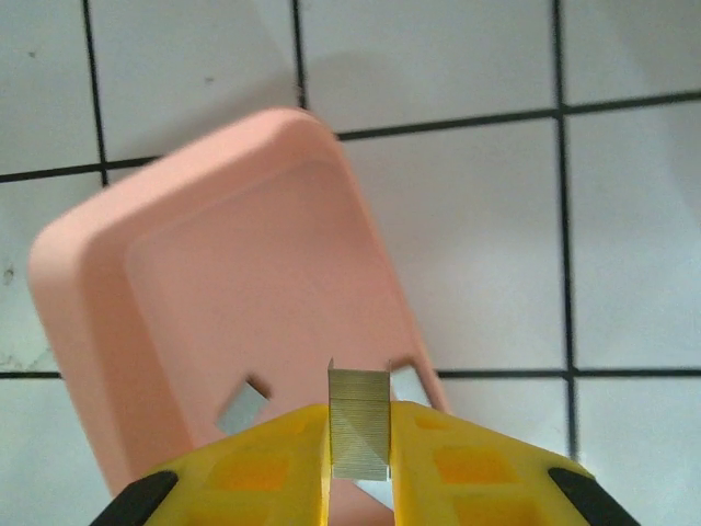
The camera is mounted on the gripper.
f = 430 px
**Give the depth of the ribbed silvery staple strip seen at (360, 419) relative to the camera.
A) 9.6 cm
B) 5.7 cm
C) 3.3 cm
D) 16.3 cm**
A

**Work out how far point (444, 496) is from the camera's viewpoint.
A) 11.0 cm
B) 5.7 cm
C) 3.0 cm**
B

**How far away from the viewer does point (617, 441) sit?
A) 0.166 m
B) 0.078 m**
A

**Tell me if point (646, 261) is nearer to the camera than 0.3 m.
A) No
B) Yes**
B

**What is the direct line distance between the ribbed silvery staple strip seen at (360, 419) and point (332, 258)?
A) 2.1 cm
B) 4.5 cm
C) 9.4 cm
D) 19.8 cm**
C

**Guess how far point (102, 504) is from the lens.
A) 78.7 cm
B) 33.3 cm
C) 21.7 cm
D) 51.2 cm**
C

